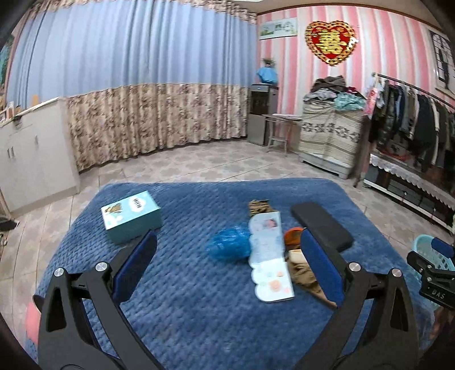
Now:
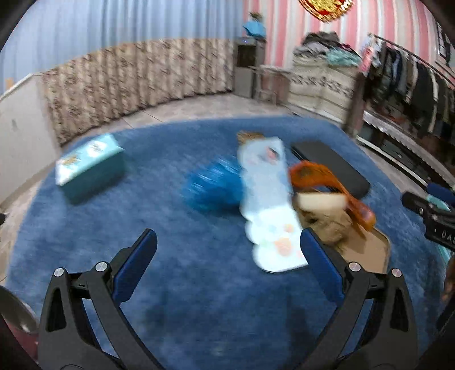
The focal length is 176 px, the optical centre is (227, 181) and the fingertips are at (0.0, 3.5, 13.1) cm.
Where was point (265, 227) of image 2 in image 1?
[264, 273]
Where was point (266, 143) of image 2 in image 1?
[268, 215]
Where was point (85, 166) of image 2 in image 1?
[128, 217]
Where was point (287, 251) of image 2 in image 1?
[277, 288]
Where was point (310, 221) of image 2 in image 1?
[295, 269]
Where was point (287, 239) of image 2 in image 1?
[278, 281]
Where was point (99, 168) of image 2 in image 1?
[140, 220]
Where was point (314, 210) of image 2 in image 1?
[298, 262]
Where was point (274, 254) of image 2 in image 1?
[268, 290]
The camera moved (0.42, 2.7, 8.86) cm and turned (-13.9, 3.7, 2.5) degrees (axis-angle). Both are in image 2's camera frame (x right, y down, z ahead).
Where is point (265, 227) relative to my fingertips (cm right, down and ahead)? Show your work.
Match in image 1: (264, 273)
Lens distortion: too large to triangulate
Estimated depth: about 16.7 cm
Right of the camera: about 3.7 cm
Down from the camera: about 4.6 cm
From the fingertips = (right, down, depth) - fingertips = (3.7, 4.6, 16.7) - (0.0, 3.5, 13.1) = (3.7, 1.1, 3.6) cm
Is that point where the fingertips would close? no
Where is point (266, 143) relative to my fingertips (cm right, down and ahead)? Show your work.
Match in image 1: (268, 215)
Lens distortion: too large to triangulate
Estimated depth: about 18.9 cm
Right of the camera = (x - centre x) * depth / focal length = (266 - 227) * 18.9 / 176 = 4.2 cm
Down from the camera = (y - centre y) * depth / focal length = (143 - 181) * 18.9 / 176 = -4.1 cm
From the fingertips = (right, down, depth) - fingertips = (4.2, -4.1, 18.9) - (0.0, 3.5, 13.1) = (4.2, -7.6, 5.8) cm
Is that point where the fingertips would close? no
